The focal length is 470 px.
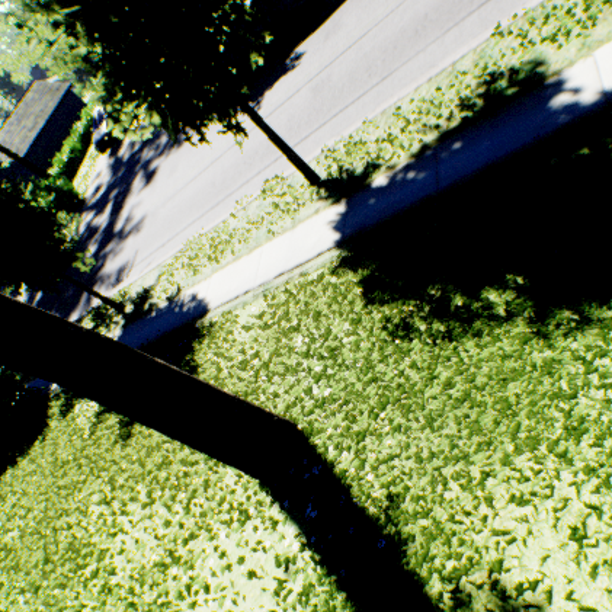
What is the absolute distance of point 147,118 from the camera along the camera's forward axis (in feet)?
26.5

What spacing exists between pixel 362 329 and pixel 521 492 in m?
3.10

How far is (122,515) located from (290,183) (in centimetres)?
748

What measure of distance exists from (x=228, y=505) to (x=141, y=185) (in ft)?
61.3

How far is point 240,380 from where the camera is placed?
7.68 metres

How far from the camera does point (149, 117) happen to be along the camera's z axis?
808 cm

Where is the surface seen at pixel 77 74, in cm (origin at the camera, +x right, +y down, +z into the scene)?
(-3704, -3686, 8327)

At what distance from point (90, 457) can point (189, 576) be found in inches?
218

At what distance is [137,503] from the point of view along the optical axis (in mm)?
7498

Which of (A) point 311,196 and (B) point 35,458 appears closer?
(A) point 311,196

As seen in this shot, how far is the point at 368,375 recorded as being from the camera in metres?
5.60

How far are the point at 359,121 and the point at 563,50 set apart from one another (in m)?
4.23

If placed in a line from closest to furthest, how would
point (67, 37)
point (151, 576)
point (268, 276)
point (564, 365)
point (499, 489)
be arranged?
1. point (499, 489)
2. point (564, 365)
3. point (151, 576)
4. point (67, 37)
5. point (268, 276)

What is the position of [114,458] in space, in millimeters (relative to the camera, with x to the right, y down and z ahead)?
(-3833, 3094, 9141)

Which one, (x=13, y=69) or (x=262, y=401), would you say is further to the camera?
(x=13, y=69)

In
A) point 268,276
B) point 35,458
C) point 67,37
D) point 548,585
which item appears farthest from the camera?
point 35,458

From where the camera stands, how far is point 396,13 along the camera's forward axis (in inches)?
466

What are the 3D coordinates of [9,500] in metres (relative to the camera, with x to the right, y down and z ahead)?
(-7.72, 5.13, 11.87)

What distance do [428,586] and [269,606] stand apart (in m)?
1.83

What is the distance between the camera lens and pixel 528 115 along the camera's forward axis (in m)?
6.59

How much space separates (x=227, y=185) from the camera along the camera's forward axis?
45.7 feet

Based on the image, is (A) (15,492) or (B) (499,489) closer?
(B) (499,489)

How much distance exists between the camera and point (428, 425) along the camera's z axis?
4.53 meters
